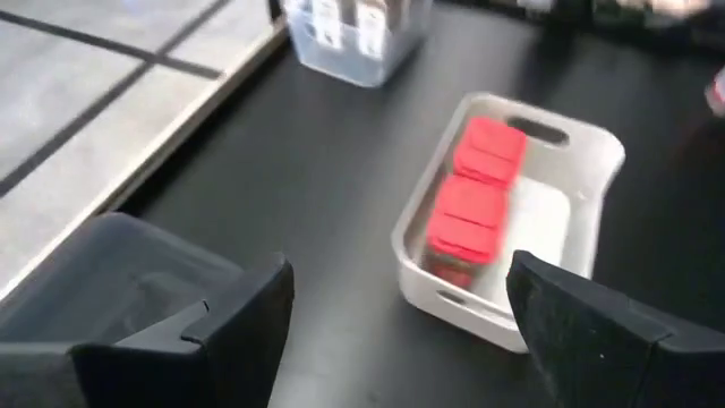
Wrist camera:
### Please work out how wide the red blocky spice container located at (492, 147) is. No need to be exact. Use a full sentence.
The red blocky spice container located at (492, 147) has a width of 0.05 m.

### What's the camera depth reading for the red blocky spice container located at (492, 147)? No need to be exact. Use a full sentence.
The distance from the camera to the red blocky spice container located at (492, 147) is 0.30 m.

